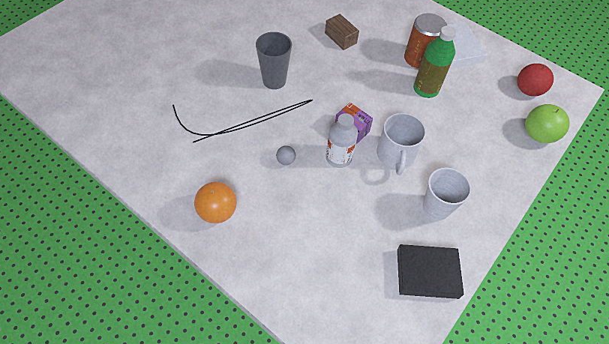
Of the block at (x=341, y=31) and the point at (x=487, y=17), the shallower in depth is the block at (x=341, y=31).
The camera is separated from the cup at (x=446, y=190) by 910 mm.
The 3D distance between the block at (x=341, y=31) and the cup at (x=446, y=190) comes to 463 mm.
